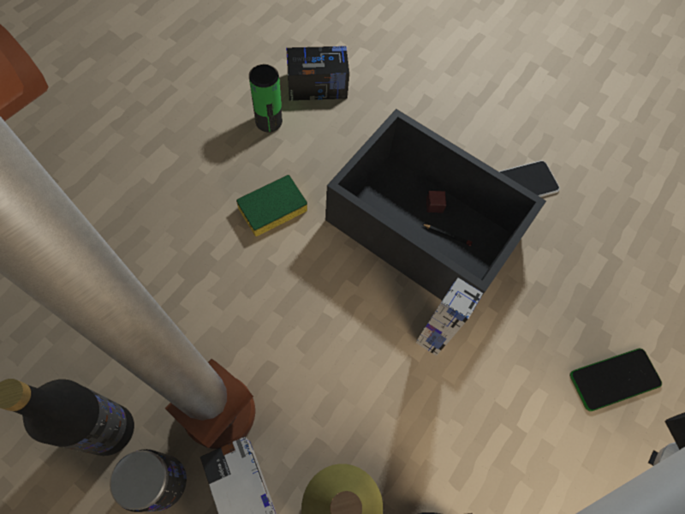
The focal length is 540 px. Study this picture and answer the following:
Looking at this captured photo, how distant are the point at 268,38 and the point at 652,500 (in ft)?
3.491

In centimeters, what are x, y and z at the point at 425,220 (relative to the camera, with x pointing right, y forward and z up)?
(15.3, 99.6, 6.7)

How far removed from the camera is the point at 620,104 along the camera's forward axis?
3.732 ft

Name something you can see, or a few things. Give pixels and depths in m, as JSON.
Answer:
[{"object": "can", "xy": [265, 97], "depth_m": 0.965}, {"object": "cube", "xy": [436, 201], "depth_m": 0.979}, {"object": "sponge", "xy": [271, 205], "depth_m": 0.962}, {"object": "jar", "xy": [147, 481], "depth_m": 0.690}]

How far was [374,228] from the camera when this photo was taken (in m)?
0.889

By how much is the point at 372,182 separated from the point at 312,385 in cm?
39.5

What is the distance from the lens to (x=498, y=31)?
120.5cm

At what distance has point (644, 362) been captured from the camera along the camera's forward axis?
90.1 centimetres

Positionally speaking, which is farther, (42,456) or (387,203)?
(387,203)

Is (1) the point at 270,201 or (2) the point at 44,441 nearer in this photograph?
(2) the point at 44,441

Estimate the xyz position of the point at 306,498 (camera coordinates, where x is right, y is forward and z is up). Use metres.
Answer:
(-0.038, 0.578, -0.256)

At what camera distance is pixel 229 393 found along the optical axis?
28.44 inches

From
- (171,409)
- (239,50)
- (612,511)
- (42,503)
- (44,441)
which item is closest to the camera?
(612,511)

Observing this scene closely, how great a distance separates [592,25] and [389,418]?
992 mm

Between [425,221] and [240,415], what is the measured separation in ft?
1.535

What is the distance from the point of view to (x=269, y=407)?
0.849 meters

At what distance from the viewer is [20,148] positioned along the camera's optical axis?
293 mm

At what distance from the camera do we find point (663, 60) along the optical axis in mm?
1195
